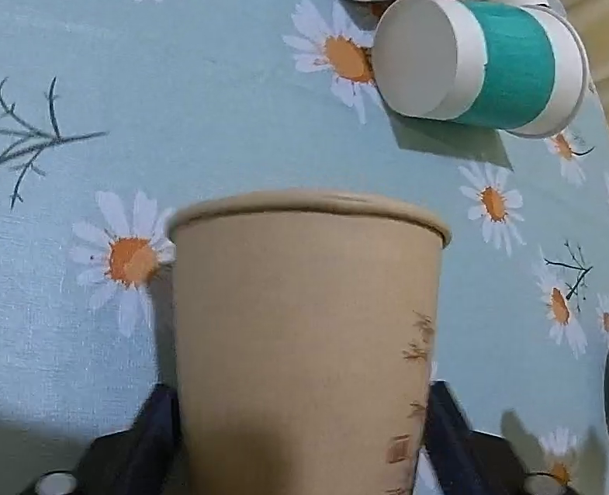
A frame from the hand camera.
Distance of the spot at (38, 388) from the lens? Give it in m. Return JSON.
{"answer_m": 0.106}
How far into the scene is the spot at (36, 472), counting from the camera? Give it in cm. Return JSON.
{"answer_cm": 9.8}
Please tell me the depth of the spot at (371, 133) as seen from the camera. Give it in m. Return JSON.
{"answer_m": 0.198}
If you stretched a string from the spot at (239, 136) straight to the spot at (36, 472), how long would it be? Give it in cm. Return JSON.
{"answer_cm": 12.2}
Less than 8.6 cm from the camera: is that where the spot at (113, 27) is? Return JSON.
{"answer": false}
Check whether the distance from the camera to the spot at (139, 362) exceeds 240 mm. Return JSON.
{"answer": false}
